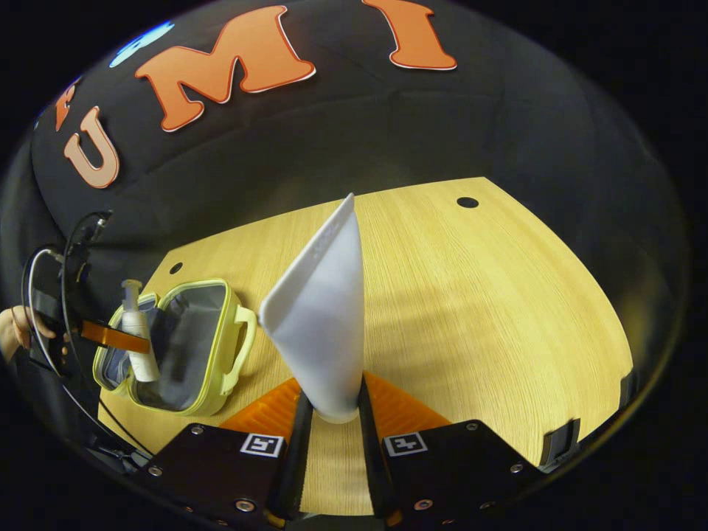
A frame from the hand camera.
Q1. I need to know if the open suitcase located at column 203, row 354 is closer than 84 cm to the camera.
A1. yes

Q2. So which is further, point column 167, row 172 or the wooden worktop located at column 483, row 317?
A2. point column 167, row 172

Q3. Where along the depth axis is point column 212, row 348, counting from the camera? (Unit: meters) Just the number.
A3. 0.278

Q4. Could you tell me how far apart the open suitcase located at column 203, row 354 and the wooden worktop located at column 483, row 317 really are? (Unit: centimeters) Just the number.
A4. 48.7

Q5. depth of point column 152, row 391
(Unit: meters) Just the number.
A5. 0.265

